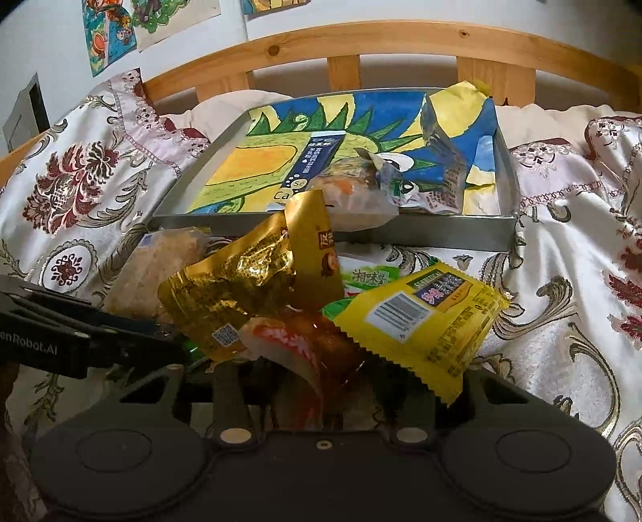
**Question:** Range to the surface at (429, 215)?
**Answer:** 18.6 centimetres from the camera.

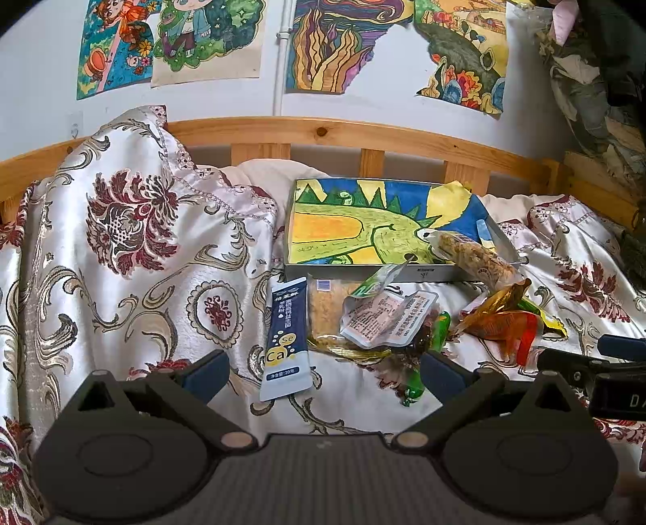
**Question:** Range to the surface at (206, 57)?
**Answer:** 47.8 centimetres from the camera.

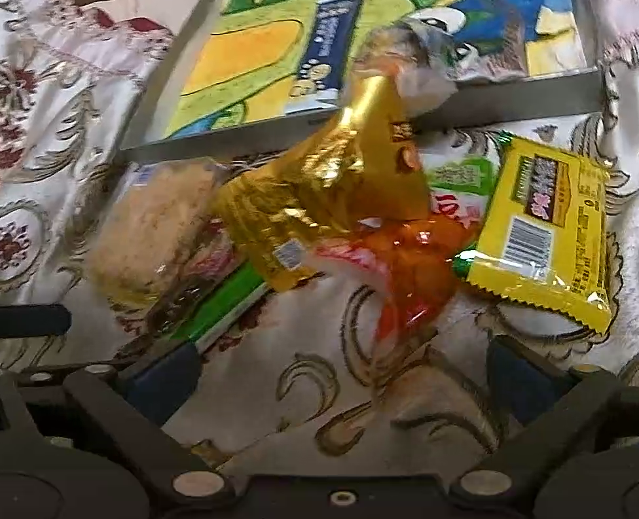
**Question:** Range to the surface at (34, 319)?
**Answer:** 23.4 centimetres from the camera.

